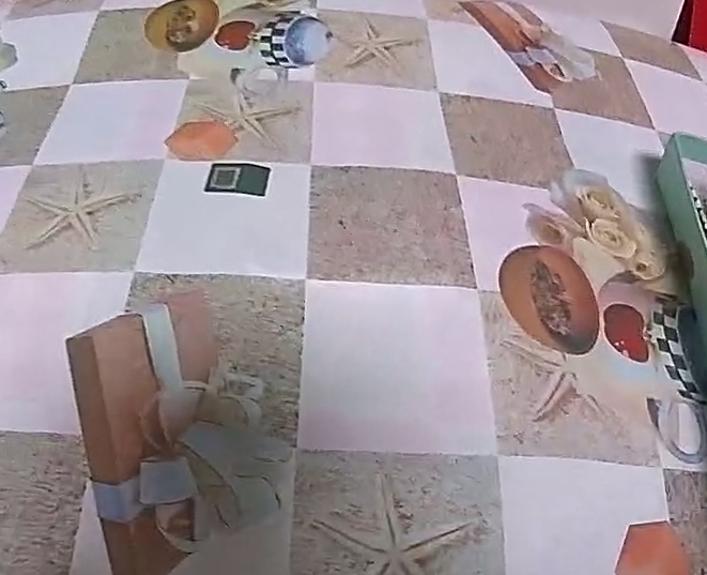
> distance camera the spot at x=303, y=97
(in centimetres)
30.7 centimetres from the camera.
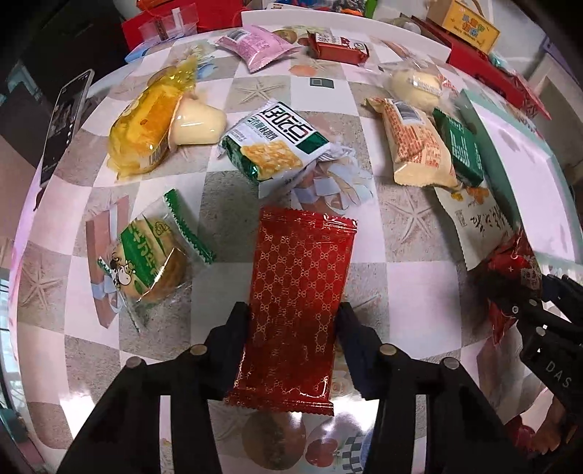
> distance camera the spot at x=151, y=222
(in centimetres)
11.4 centimetres from the camera.
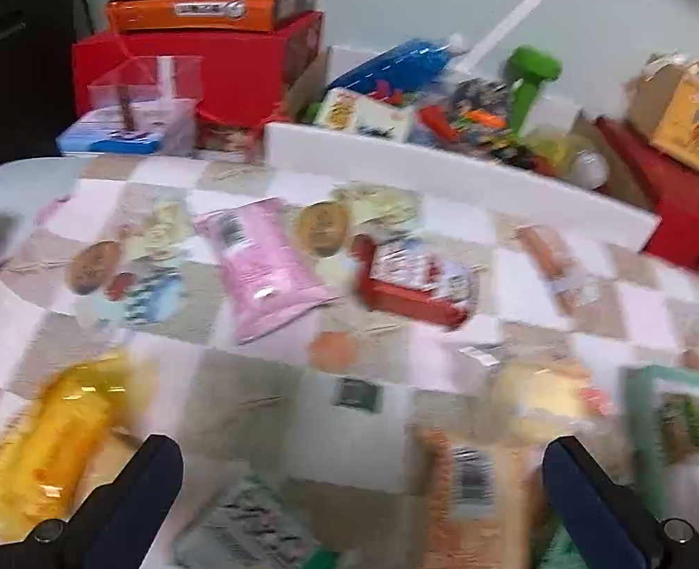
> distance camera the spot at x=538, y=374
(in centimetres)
20.6 centimetres from the camera.
